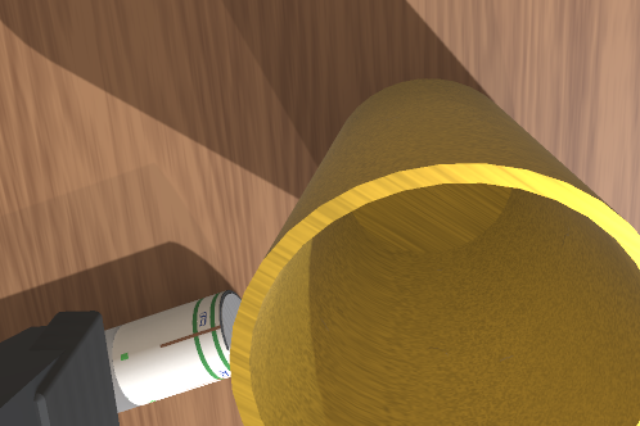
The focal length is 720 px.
- Within 4 cm, is the end effector aimed at the surface at (122, 252)? Format: JSON
- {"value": false}
- how to center the jaws on the surface at (197, 41)? left or right, up or down, how much
I need it in cm. Format: JSON Positive means right and down.
- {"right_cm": -5.7, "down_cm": -2.1}
- How far does the camera sit from the cup? I need it in cm. Format: JSON
- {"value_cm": 17.5}
- Is the gap between the fingertips and the battery smaller than 5 cm? Format: JSON
- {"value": false}
